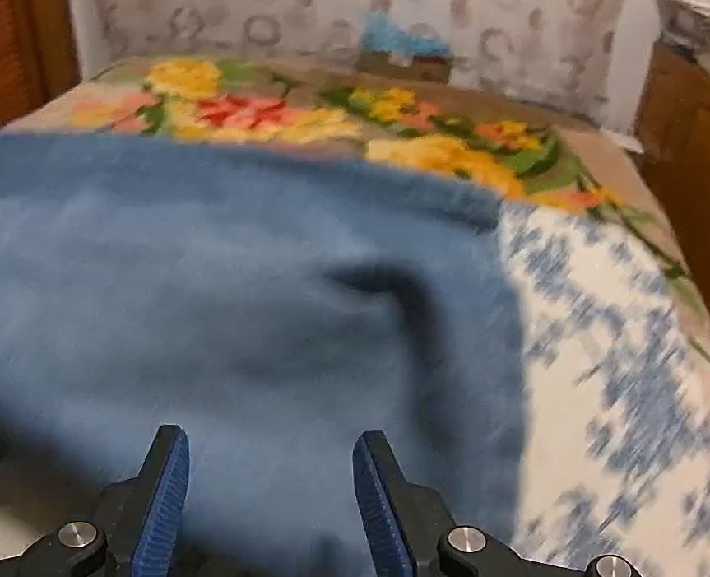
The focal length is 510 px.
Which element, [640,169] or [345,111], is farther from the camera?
[640,169]

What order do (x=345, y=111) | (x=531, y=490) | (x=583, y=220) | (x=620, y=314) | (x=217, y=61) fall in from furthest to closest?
(x=217, y=61) > (x=345, y=111) > (x=583, y=220) > (x=620, y=314) > (x=531, y=490)

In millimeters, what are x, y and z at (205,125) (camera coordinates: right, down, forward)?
(-317, -360, 1033)

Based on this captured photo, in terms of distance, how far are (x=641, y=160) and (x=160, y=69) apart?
183.6 centimetres

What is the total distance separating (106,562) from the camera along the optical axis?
64mm

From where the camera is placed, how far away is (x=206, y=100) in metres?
1.14

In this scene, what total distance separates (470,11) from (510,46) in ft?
0.68

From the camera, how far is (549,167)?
3.471 ft

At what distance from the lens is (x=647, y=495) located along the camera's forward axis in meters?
0.19

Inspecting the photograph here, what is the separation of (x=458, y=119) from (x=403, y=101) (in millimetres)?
147

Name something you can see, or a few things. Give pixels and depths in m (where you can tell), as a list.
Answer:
- jeans [152, 291]
- bed [613, 341]: 0.265 m

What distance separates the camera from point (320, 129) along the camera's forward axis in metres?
1.07

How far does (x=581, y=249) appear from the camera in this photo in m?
0.33

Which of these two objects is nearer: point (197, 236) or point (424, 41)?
point (197, 236)

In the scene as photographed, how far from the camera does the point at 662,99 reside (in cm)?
166.3

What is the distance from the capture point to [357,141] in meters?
1.04

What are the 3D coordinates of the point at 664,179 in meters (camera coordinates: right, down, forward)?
(1.211, -0.422, 1.662)

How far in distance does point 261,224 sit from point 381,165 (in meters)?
0.09
